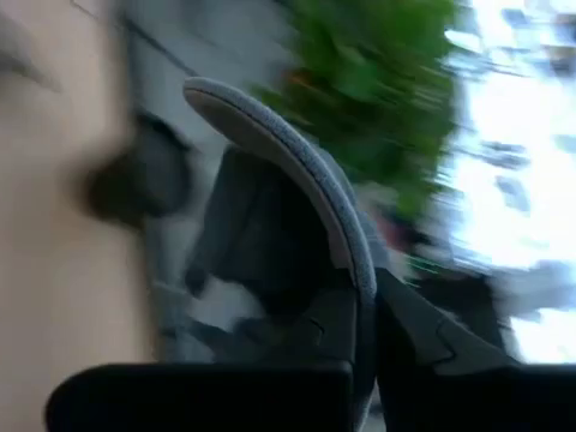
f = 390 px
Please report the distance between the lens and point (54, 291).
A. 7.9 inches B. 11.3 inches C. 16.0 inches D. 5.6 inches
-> C
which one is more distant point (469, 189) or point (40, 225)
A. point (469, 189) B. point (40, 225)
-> A
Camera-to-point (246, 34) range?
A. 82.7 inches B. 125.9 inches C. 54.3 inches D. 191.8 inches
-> B
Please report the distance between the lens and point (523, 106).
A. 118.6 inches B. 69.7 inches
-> A
